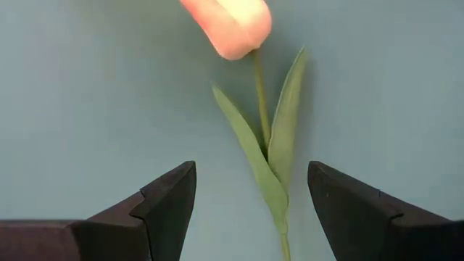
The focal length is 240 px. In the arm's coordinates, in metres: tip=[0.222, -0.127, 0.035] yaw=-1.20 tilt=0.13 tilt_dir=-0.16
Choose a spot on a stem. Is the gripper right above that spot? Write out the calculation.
Stem: pixel (262, 87)
Spot straight below the gripper: (244, 145)
Gap right in the image: about 0.011 m
Gap up in the image: about 0.037 m
Image right, in the arm's axes = (cos(yaw), sin(yaw)) = (cos(-1.20), sin(-1.20)) = (0.362, -0.932)
Image up, in the arm's axes = (-sin(yaw), cos(yaw)) = (0.932, 0.362)
Move = gap right * image right + gap up * image up = 0.011 * (0.362, -0.932) + 0.037 * (0.932, 0.362) = (0.038, 0.003) m
New position = tip + move = (0.222, -0.127) + (0.038, 0.003) = (0.260, -0.124) m
Length of the move = sqrt(0.038^2 + 0.003^2) = 0.038 m
Lined up (within 0.02 m)? 0.038 >= 0.02, so no
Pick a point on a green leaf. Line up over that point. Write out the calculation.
Green leaf: pixel (279, 151)
Spot straight below the gripper: (244, 145)
Gap right in the image: about 0.023 m
Gap up in the image: about -0.005 m
Image right, in the arm's axes = (cos(yaw), sin(yaw)) = (cos(-1.20), sin(-1.20)) = (0.362, -0.932)
Image up, in the arm's axes = (-sin(yaw), cos(yaw)) = (0.932, 0.362)
Move = gap right * image right + gap up * image up = 0.023 * (0.362, -0.932) + (-0.005) * (0.932, 0.362) = (0.004, -0.023) m
New position = tip + move = (0.222, -0.127) + (0.004, -0.023) = (0.226, -0.150) m
Length of the move = sqrt(0.004^2 + (-0.023)^2) = 0.023 m
Lined up before the move (within 0.02 m)? 0.023 >= 0.02, so no
